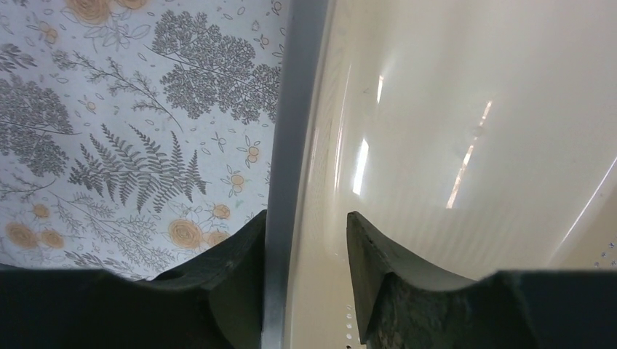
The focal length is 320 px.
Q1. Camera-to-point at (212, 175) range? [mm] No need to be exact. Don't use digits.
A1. Three hundred eighteen millimetres.

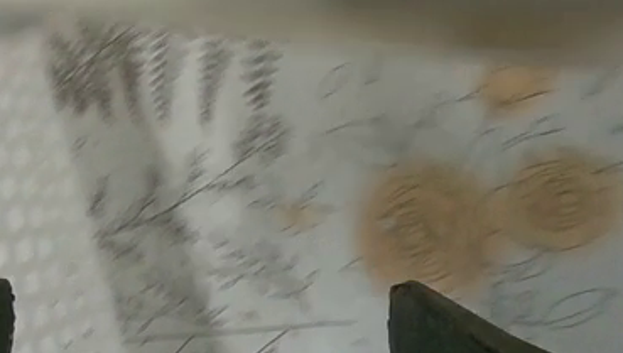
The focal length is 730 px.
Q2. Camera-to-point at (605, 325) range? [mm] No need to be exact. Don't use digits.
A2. Two hundred nineteen millimetres.

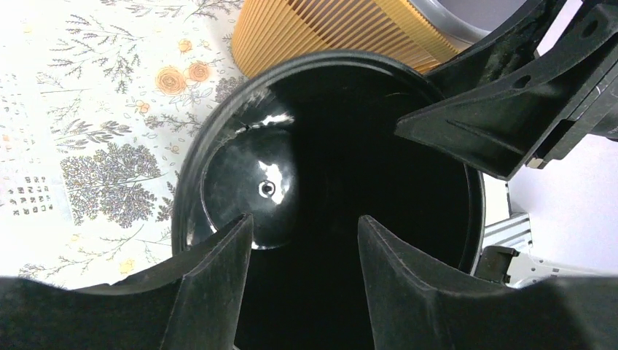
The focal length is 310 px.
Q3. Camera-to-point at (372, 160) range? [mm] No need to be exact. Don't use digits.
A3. Two hundred ninety-five millimetres.

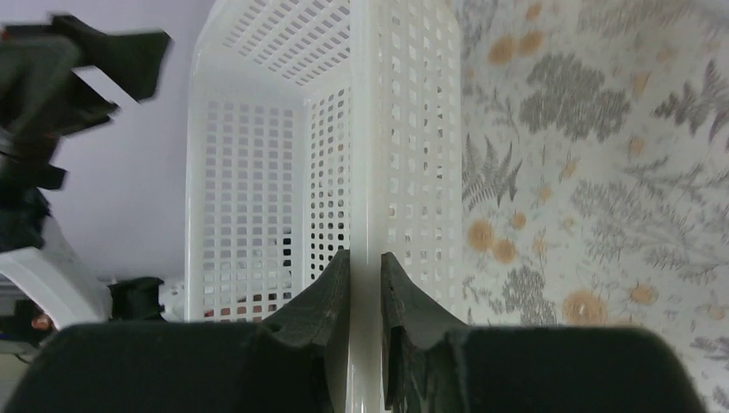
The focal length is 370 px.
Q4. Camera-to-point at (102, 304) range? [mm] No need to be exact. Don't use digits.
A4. Five hundred millimetres.

